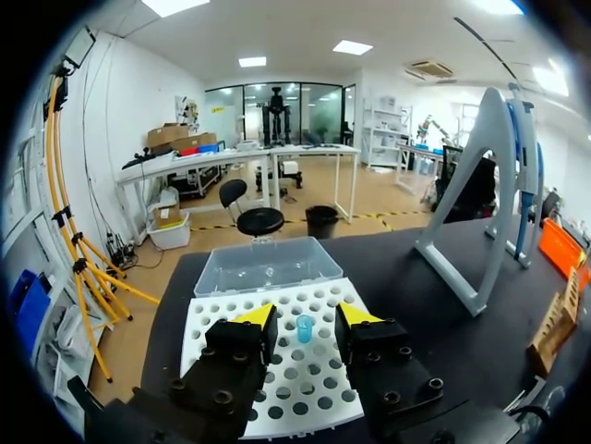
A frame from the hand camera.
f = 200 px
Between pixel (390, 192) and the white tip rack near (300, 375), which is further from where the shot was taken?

The more distant is pixel (390, 192).

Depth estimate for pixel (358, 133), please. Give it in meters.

Looks like 4.280 m.

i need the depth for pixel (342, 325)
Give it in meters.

It's roughly 0.090 m from the lens.

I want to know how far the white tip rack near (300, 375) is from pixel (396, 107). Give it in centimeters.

Just about 527.9 cm.

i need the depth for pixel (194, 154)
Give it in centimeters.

Maybe 143.6 cm.

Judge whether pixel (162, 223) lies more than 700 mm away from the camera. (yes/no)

Yes.

